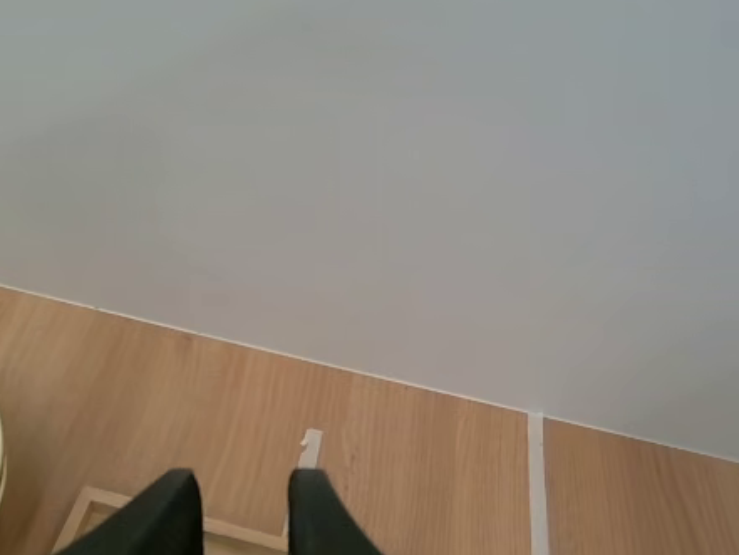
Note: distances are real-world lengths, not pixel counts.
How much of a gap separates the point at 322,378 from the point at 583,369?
7.41 inches

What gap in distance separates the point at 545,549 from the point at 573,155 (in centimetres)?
26.3

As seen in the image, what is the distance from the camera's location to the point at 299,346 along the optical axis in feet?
1.613

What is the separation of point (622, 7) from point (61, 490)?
40.3cm

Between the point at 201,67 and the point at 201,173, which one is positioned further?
the point at 201,173

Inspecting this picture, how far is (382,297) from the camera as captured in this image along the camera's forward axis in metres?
0.437

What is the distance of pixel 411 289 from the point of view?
0.427 metres

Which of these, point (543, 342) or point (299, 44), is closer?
point (299, 44)

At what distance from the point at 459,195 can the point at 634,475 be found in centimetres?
27.3

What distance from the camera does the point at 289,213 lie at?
15.48 inches

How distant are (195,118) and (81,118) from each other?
6.9cm

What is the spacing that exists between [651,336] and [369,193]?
20.5 centimetres

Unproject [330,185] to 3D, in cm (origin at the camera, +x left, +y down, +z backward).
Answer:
(2.2, -5.2, -37.2)

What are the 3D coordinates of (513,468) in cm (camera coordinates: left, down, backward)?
(-10.4, 13.9, -47.2)

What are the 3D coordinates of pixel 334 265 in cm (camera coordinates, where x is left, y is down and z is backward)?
(2.3, -0.7, -42.2)

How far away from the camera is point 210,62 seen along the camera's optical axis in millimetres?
324

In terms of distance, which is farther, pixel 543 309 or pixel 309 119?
pixel 543 309

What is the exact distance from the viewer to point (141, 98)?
34.5 centimetres

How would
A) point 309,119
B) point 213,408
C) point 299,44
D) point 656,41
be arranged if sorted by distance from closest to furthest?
point 656,41 < point 299,44 < point 309,119 < point 213,408

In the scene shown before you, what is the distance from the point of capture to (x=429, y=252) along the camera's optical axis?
1.313 ft

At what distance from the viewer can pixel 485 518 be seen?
0.440m

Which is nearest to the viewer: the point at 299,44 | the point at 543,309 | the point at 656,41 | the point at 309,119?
the point at 656,41

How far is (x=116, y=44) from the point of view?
0.323 metres
